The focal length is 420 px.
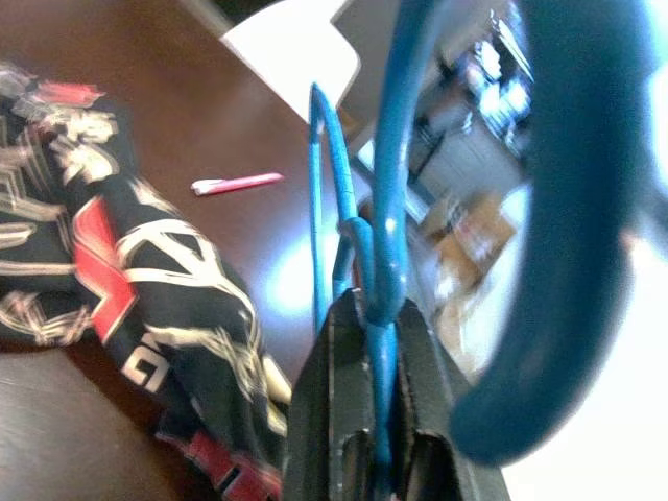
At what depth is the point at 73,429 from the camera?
19.2cm

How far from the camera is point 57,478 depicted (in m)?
0.178

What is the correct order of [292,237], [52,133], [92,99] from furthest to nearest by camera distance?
[292,237] > [92,99] > [52,133]

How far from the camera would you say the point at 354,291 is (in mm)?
89

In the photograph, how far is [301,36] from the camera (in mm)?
1098

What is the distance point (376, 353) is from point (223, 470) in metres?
0.187

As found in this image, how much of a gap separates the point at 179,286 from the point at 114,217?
0.172ft

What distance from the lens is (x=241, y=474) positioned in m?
0.219

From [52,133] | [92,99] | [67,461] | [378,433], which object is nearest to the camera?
[378,433]

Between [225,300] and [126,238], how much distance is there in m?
0.063

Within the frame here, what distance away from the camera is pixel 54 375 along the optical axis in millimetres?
199

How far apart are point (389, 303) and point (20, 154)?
0.811ft

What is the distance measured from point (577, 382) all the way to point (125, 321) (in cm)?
21.3

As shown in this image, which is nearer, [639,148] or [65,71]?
[639,148]

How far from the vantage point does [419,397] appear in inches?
2.61

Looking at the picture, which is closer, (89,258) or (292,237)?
(89,258)

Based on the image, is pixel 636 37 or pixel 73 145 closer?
pixel 636 37

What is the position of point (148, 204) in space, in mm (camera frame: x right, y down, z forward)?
(-112, -21, 251)

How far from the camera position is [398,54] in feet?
0.219

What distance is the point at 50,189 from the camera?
0.230m

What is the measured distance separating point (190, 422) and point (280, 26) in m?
1.092

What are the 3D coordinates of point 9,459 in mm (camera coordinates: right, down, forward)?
(-133, 91, 170)

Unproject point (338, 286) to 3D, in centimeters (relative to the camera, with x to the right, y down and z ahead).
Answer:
(0.1, 1.3, 11.3)
